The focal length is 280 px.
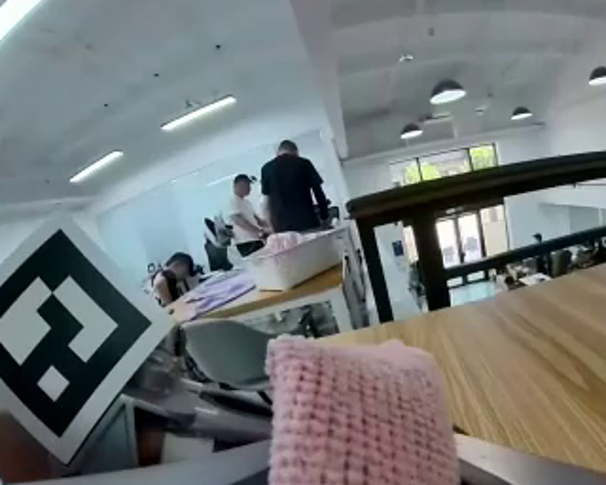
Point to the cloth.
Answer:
(356,467)

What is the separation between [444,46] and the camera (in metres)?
4.341

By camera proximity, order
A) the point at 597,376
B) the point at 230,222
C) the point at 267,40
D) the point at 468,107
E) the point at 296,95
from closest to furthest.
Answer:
the point at 597,376 → the point at 230,222 → the point at 267,40 → the point at 296,95 → the point at 468,107

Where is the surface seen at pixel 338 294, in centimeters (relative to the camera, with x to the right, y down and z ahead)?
(12.5, 19.1, 103.8)

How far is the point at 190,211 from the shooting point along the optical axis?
18.738 feet

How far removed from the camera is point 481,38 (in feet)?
13.342

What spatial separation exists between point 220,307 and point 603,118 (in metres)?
7.464

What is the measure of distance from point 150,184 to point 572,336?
6602 millimetres

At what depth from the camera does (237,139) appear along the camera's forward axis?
17.380 ft

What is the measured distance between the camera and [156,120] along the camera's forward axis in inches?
207.58

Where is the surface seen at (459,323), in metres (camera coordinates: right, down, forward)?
(0.286, 0.147, 0.461)

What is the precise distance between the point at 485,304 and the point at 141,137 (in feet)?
20.999

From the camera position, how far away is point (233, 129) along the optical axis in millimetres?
5236

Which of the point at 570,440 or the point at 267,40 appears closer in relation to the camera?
the point at 570,440

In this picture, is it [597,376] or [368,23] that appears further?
[368,23]

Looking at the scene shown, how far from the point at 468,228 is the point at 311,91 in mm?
5102

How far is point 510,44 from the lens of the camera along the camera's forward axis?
4119mm

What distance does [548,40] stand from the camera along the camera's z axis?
3802 mm
